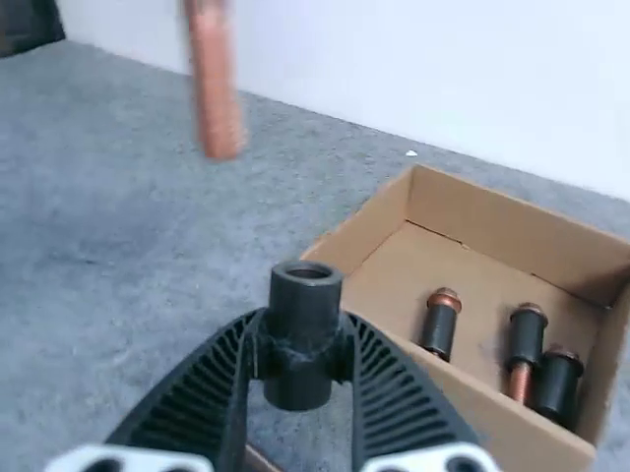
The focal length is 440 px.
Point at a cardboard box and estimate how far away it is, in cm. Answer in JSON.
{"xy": [434, 230], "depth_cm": 33.8}
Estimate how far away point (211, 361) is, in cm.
10.1
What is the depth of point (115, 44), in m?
0.620
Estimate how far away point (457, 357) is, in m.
0.252
